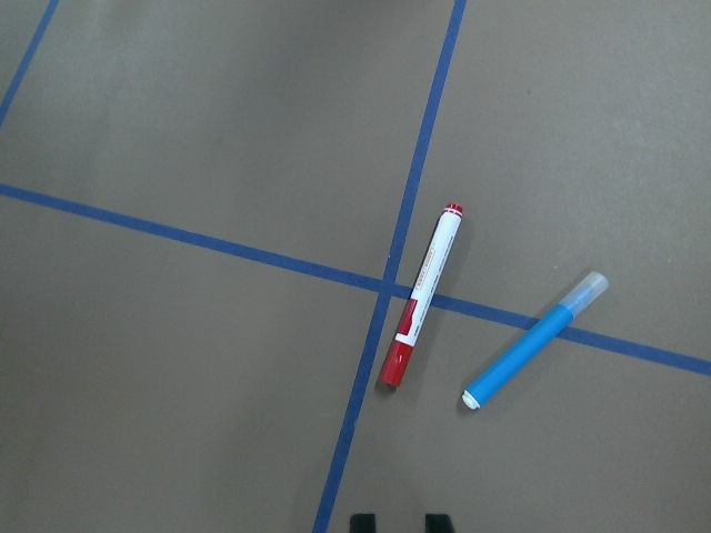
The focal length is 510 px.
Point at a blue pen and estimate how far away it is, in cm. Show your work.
Pixel: (593, 285)
Edge pixels: (467, 403), (603, 275)
Span in pixels = sqrt((603 - 467)^2 + (403 - 275)^2) = 187 px
Actual span ≈ 13.4 cm
Distance = focal length * actual span / span in pixels = 510 * 13.4 / 187 = 36.5 cm
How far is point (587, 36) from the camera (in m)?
0.43
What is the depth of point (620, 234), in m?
0.38
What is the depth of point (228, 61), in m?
0.47
